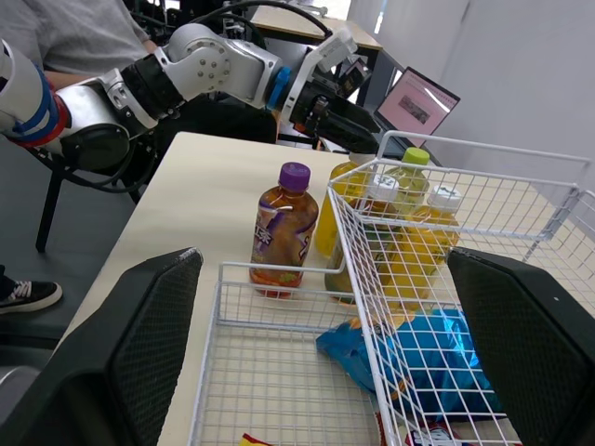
Between the claim that the yellow bottle @ (351, 190) is further left than the white cap @ (444, 199) and the claim that the white cap @ (444, 199) is further left than the yellow bottle @ (351, 190), which is mistaken, the second claim or the first claim?
Answer: the second claim
A person facing toward the camera: which side of the yellow bottle @ (351, 190) is the white cap @ (444, 199) on for them, right or left?
Answer: left
